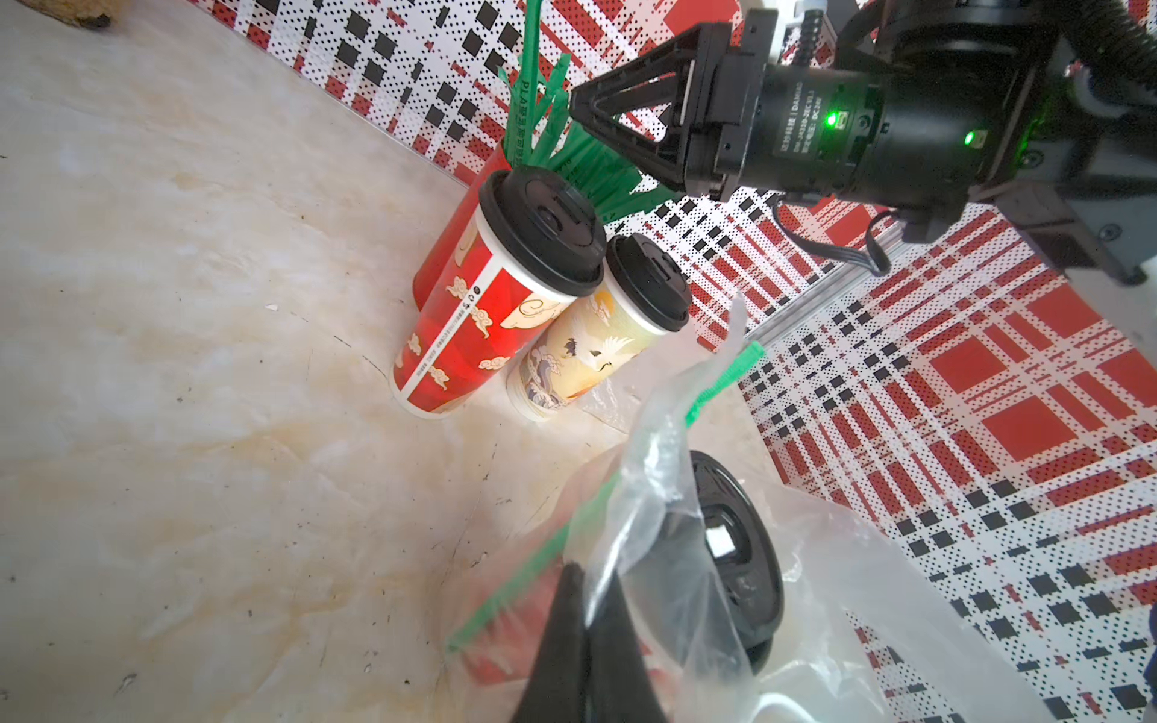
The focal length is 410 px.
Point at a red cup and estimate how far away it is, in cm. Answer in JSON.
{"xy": [524, 262], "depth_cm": 21.5}
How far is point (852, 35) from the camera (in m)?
0.223
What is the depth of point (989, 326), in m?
0.649
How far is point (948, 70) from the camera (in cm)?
18.7
